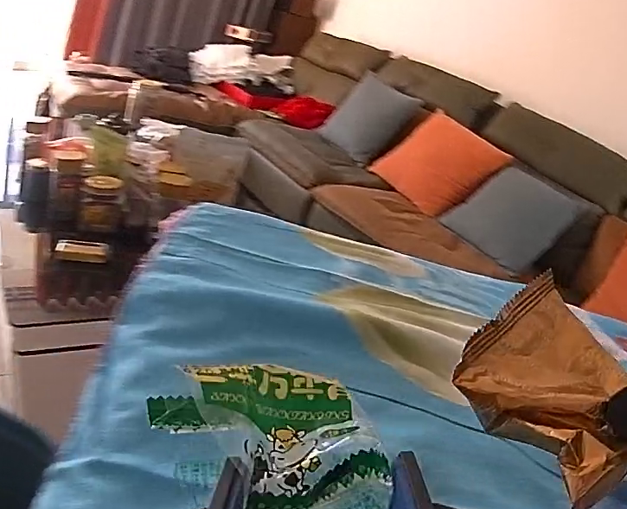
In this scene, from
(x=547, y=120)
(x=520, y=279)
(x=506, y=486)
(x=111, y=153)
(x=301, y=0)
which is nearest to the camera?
(x=506, y=486)

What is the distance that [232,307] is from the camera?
1.088 feet

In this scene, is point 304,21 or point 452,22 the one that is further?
point 304,21

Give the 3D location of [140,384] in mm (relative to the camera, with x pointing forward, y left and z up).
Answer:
(250, 87, -63)

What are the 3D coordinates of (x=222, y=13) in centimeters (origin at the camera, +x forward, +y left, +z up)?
(352.2, 64.2, 175.1)

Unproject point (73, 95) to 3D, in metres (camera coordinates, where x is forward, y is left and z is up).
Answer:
(2.037, 1.004, 0.704)

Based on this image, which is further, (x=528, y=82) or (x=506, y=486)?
(x=528, y=82)

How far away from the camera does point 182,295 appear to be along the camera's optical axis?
32.4cm

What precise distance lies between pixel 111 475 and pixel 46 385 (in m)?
0.70

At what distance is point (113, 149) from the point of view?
3.681 feet

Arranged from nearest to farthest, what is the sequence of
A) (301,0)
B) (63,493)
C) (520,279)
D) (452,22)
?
(63,493), (520,279), (452,22), (301,0)

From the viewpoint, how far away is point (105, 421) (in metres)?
0.23

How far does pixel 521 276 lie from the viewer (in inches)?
62.99

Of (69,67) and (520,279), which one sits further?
(69,67)

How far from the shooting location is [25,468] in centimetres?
26.3

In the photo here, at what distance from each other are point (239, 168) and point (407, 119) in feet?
4.18

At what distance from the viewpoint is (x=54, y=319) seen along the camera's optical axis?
31.36 inches

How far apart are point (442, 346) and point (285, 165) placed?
179.2cm

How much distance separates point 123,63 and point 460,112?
224.4 cm

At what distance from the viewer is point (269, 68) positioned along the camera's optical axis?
305.7 cm

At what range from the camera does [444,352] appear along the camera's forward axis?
1.211ft

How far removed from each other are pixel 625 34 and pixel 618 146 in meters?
0.50

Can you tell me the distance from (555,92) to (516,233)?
831mm
